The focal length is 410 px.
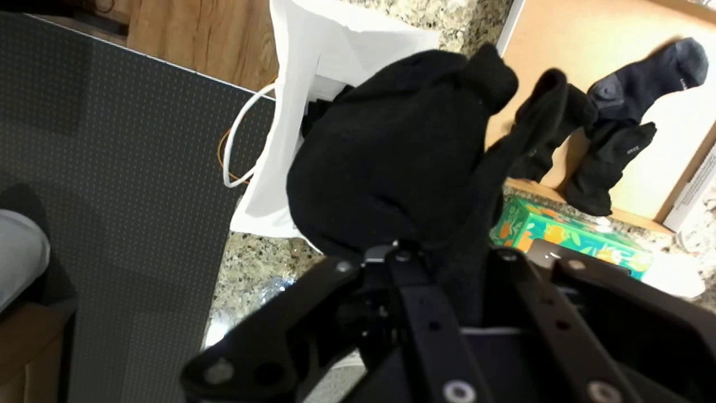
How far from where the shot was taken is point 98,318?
183.9 cm

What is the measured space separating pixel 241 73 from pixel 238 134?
225mm

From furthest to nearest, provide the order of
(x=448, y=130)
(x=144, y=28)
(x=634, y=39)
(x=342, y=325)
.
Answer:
(x=144, y=28), (x=634, y=39), (x=448, y=130), (x=342, y=325)

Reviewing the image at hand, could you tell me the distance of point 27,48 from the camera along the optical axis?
1467 mm

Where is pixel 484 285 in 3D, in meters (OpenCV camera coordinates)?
(0.041, 0.028, 0.136)

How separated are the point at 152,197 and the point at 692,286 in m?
1.708

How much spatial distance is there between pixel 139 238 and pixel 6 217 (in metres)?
0.506

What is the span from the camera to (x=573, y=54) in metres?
0.642

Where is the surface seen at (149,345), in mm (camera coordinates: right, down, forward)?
(-968, 653, 1877)

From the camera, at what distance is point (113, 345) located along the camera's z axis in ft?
6.179

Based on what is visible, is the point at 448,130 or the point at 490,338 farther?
the point at 448,130

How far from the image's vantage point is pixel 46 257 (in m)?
1.715

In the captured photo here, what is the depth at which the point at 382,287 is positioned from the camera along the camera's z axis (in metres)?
0.120

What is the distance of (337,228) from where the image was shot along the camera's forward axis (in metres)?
0.159

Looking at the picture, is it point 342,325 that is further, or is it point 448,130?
point 448,130

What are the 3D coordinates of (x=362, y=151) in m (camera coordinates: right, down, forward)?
(0.001, -0.018, 0.149)

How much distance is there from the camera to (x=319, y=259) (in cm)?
65.5

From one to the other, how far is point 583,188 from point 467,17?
13.33 inches

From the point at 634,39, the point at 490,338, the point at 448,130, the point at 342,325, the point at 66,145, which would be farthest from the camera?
the point at 66,145

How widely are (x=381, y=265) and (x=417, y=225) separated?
0.023 metres

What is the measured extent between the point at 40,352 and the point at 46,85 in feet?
3.364

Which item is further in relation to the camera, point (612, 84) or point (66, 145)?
point (66, 145)

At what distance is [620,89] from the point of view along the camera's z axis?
65.0 centimetres
